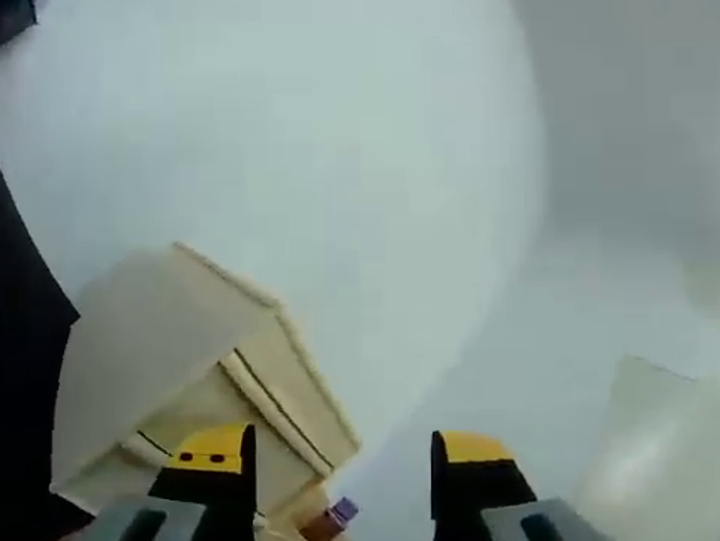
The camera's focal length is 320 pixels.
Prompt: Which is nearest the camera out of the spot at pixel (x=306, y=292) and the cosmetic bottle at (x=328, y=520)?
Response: cosmetic bottle at (x=328, y=520)

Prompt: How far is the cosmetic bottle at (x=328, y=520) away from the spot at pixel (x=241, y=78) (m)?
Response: 0.54

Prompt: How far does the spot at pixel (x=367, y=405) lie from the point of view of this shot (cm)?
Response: 66

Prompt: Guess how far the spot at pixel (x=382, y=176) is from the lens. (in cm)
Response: 54

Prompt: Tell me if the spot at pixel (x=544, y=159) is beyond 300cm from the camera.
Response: nope

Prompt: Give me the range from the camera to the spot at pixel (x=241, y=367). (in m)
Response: 0.12

